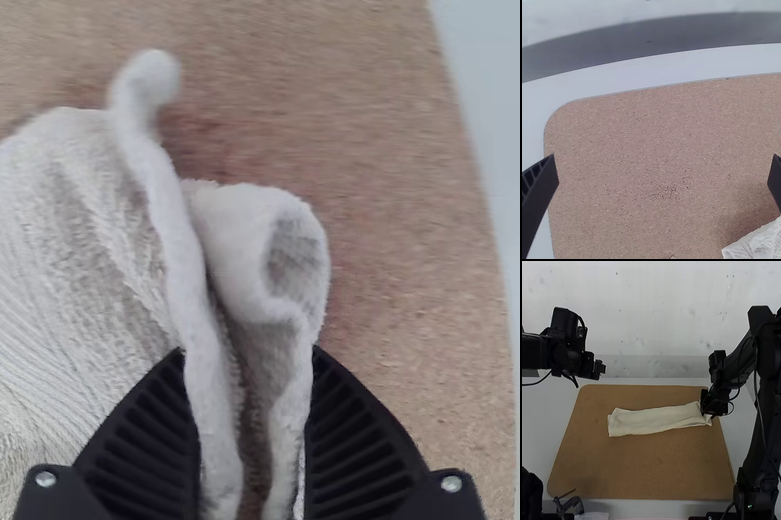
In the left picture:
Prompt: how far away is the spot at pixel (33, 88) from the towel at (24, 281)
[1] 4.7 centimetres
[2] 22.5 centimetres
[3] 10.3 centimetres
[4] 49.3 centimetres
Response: [1] 4.7 centimetres

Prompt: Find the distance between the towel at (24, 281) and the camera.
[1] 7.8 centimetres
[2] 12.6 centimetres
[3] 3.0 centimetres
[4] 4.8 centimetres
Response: [2] 12.6 centimetres

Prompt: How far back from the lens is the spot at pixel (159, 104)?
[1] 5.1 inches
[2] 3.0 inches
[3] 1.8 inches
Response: [1] 5.1 inches

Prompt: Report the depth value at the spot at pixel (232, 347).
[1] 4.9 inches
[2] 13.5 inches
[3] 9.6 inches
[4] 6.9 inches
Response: [1] 4.9 inches

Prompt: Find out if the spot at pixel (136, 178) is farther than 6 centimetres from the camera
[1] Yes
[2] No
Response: [1] Yes

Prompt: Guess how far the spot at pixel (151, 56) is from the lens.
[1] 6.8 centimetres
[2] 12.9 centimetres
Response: [2] 12.9 centimetres

